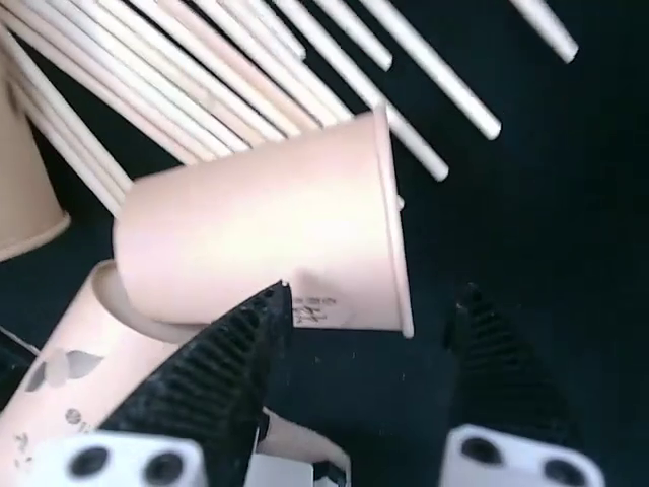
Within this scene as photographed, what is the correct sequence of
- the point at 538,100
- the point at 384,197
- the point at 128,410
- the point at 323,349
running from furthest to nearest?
the point at 323,349 > the point at 538,100 > the point at 384,197 > the point at 128,410

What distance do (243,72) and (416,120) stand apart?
6.8 centimetres

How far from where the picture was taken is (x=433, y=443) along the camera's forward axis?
237 mm

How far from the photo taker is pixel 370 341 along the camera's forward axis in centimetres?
21.5

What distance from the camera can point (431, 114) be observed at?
0.18 metres

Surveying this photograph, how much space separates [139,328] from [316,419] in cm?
11.2

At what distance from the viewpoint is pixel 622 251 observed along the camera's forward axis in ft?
0.66

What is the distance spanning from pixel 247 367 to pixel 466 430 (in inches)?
1.83

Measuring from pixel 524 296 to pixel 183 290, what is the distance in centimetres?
14.8

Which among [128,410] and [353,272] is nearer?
[128,410]

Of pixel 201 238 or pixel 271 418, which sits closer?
pixel 201 238

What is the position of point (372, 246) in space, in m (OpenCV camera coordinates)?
(0.015, 0.003, 0.131)

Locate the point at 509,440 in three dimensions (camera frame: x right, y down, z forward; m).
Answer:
(0.032, 0.034, 0.077)

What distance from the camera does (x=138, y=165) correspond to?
0.608 ft

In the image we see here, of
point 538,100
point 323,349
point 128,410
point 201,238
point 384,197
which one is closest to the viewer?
point 128,410

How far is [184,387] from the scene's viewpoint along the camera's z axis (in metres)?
0.09

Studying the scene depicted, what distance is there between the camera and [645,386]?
22.5 cm

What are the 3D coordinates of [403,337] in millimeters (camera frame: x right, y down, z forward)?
(39, 47, 214)

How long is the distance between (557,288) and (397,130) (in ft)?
0.34

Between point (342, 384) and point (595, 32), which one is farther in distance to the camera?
point (342, 384)

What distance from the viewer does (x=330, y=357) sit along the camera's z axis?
218mm

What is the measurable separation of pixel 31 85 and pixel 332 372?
0.17m

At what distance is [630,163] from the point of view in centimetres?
18.6
